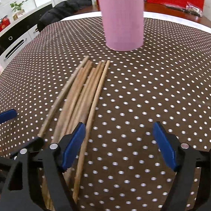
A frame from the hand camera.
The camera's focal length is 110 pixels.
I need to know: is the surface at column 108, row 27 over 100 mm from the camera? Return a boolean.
True
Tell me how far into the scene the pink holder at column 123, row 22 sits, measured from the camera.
148 mm.
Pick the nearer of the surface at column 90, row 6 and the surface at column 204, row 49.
The surface at column 204, row 49.
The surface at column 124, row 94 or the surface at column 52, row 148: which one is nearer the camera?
The surface at column 52, row 148.
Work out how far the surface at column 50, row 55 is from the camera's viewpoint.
241 mm.
